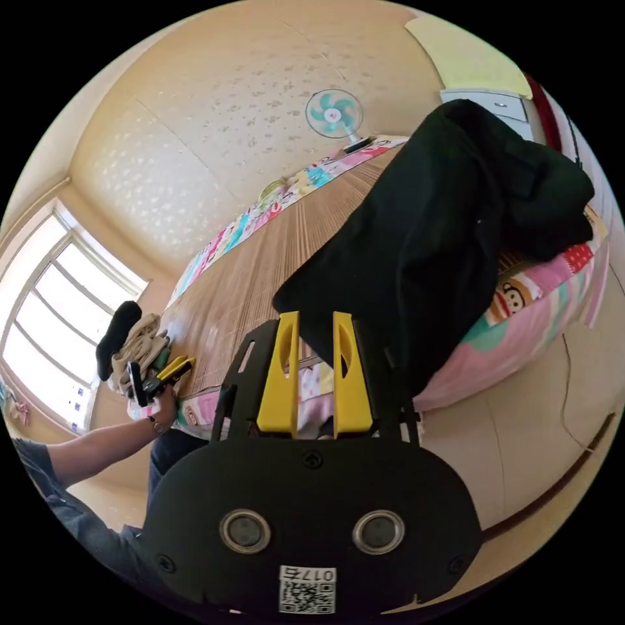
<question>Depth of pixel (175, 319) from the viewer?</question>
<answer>89.2 centimeters</answer>
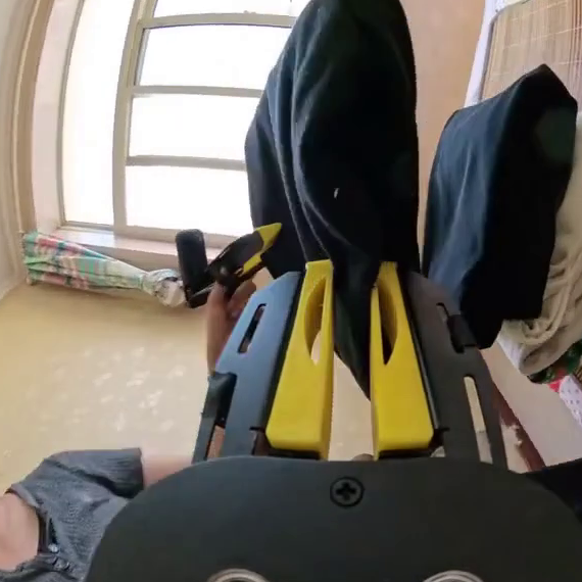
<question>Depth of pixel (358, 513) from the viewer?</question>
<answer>4.3 centimeters</answer>
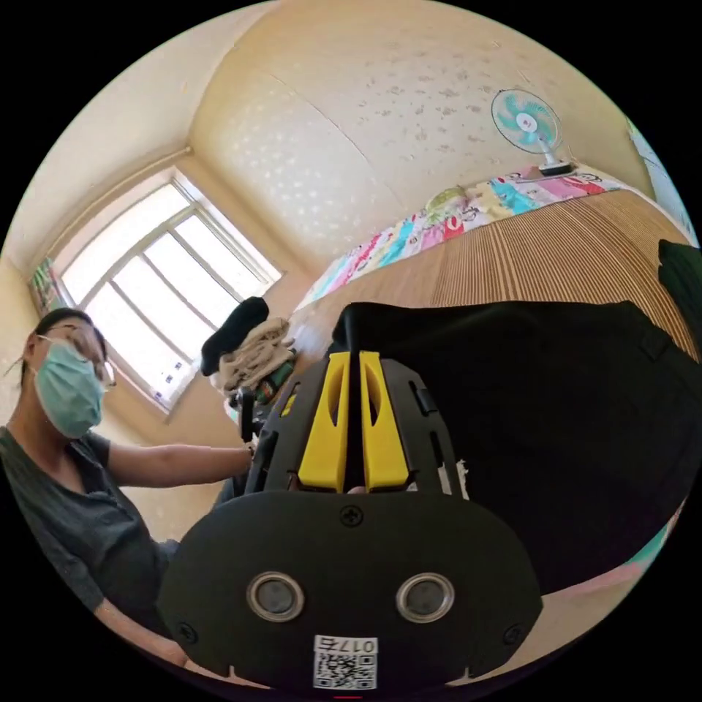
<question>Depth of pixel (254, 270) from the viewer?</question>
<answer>188.7 centimeters</answer>
